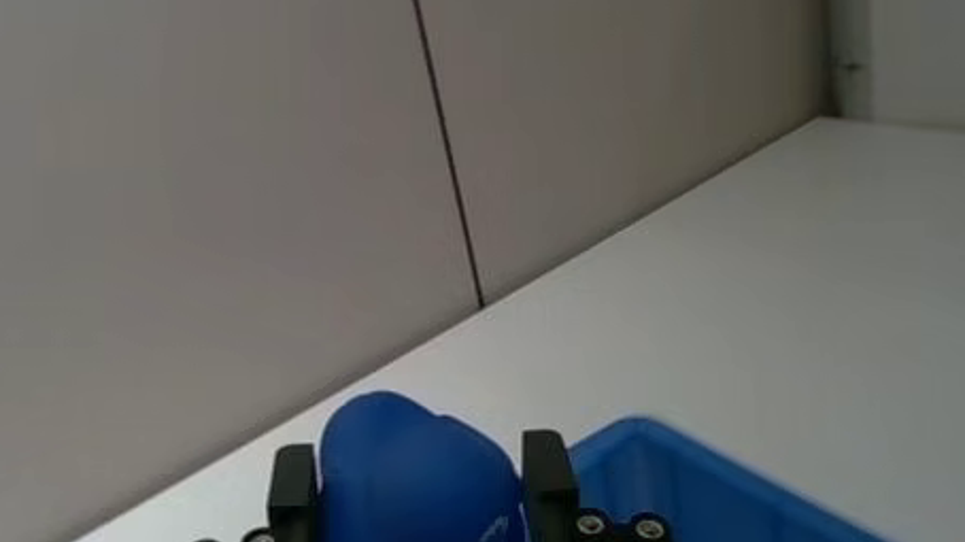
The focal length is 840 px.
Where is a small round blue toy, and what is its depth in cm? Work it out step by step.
Location: (421, 521)
Endpoints: (322, 515), (519, 515)
Span in the image = 519 - 322 = 197 px
Real span ~ 3.9 cm
Depth = focal length * real span / span in the image = 840 * 3.9 / 197 = 16.6 cm
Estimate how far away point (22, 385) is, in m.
0.441
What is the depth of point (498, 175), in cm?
59.3
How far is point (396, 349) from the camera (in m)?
0.569
